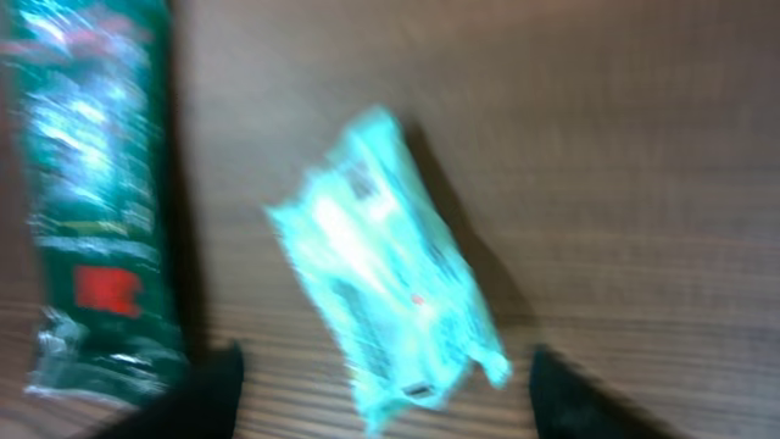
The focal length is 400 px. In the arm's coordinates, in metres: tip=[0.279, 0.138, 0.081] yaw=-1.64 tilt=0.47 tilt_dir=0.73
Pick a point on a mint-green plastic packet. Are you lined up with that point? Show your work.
Mint-green plastic packet: pixel (383, 272)
Where the gripper would land: (446, 287)
Offset right in the picture: about -0.027 m
Offset up in the picture: about 0.003 m
Picture right, in the arm's axes = (cos(yaw), sin(yaw)) = (cos(-1.64), sin(-1.64)) = (-0.069, -0.998)
Picture up, in the arm's axes = (-sin(yaw), cos(yaw)) = (0.998, -0.069)
Move = offset right * picture right + offset up * picture up = -0.027 * (-0.069, -0.998) + 0.003 * (0.998, -0.069) = (0.005, 0.027) m
Goal = tip + move = (0.279, 0.138) + (0.005, 0.027) = (0.284, 0.165) m
Distance to move = sqrt(0.005^2 + 0.027^2) = 0.027 m
Lined up (within 0.02 m)? 0.027 >= 0.02, so no
